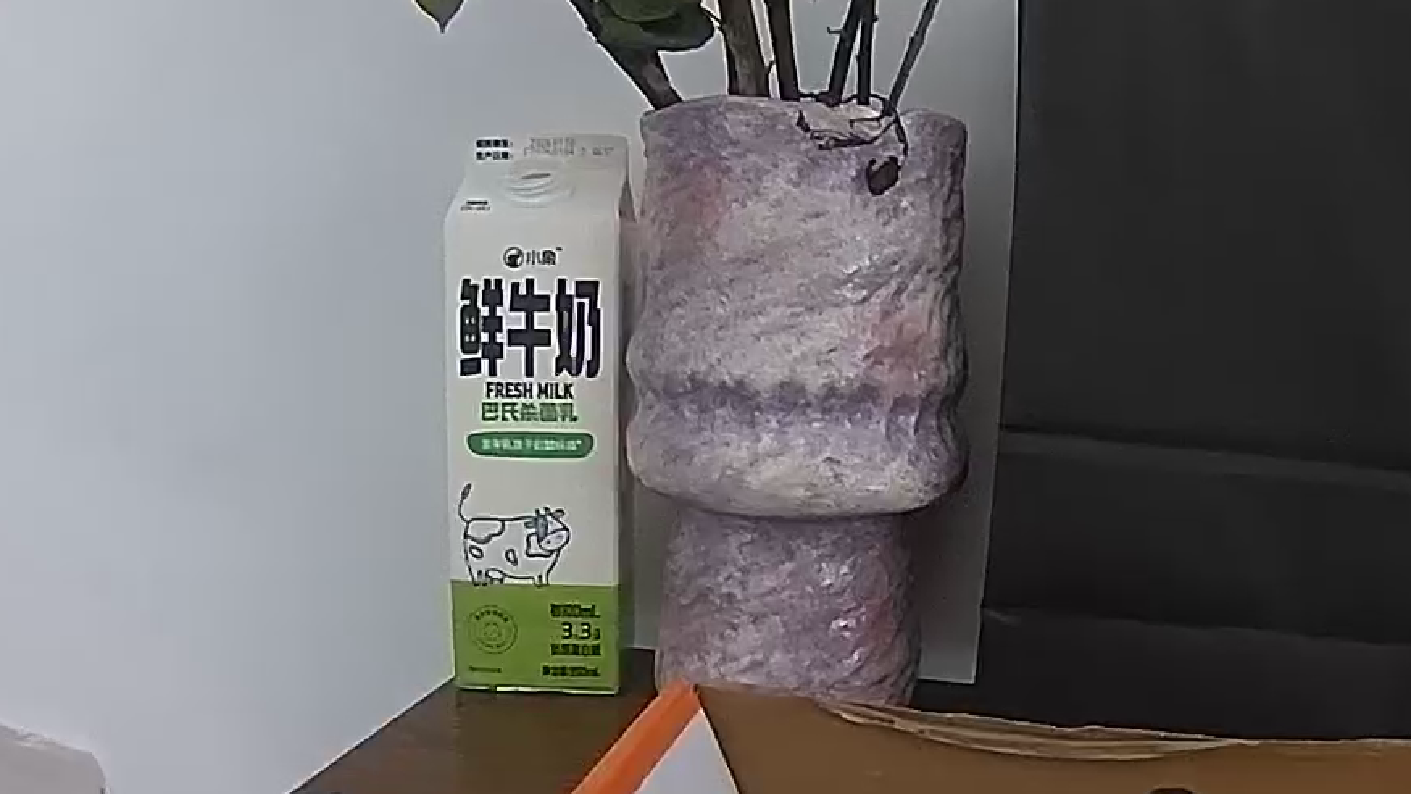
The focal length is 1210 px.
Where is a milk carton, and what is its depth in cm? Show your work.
Location: (536, 226)
Edge pixels: (532, 687), (538, 137)
Apparent span = √((538 − 532)² + (687 − 137)²) = 550 px
Actual span ≈ 22.5 cm
Depth = focal length × actual span / apparent span = 1210 × 22.5 / 550 = 49.5 cm
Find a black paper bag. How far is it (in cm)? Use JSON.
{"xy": [1342, 270], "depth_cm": 36.7}
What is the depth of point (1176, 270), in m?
0.38
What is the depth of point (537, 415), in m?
0.47
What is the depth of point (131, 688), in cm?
69.3
